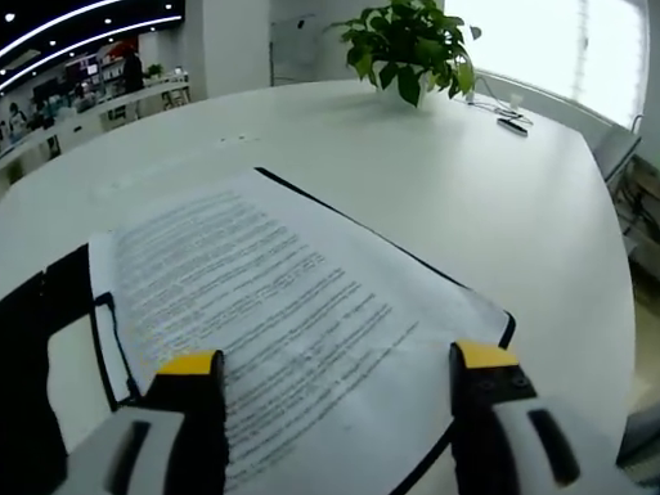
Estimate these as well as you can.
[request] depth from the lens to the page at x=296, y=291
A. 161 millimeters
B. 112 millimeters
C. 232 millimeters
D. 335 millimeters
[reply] A
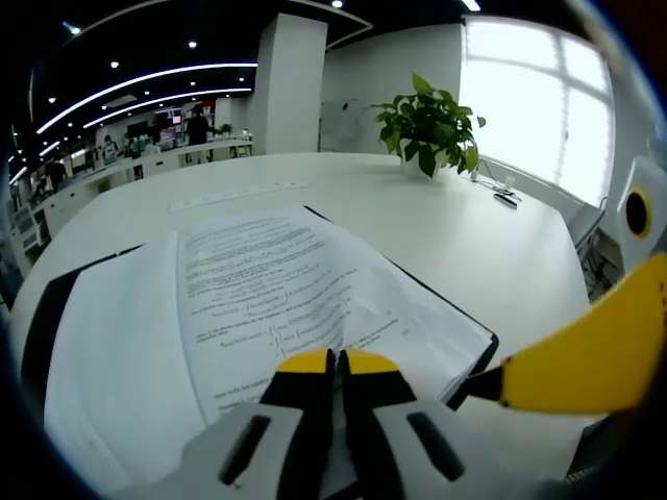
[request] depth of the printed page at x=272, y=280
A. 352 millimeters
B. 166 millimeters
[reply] B
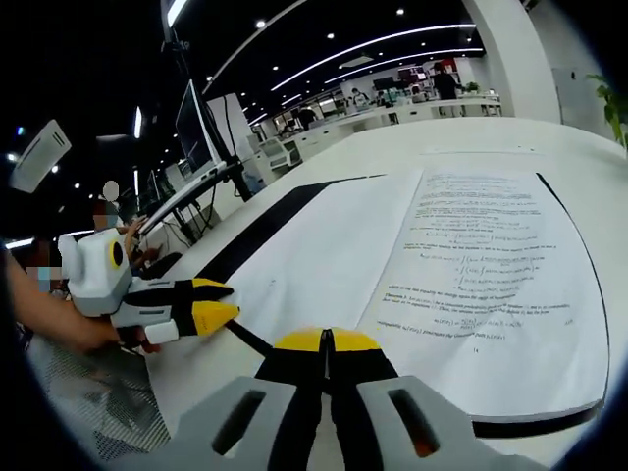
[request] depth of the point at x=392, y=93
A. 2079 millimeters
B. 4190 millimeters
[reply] B
